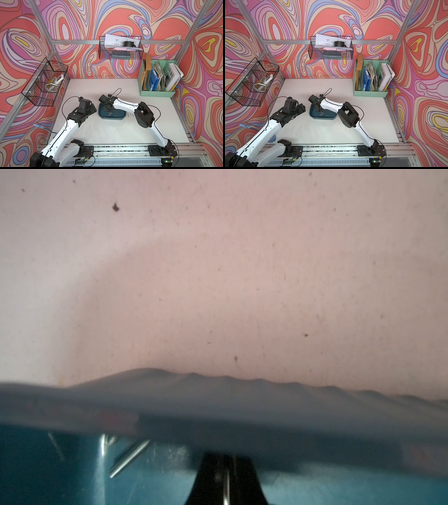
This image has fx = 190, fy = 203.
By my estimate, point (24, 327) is 107 millimetres from the camera.
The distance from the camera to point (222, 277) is 92 millimetres.
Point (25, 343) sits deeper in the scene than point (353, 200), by 25 millimetres.
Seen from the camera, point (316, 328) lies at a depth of 89 millimetres.
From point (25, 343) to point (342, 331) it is 167 millimetres.
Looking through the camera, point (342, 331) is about 87 millimetres away.
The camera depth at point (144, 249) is 96 millimetres.
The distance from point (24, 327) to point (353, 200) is 178 millimetres.
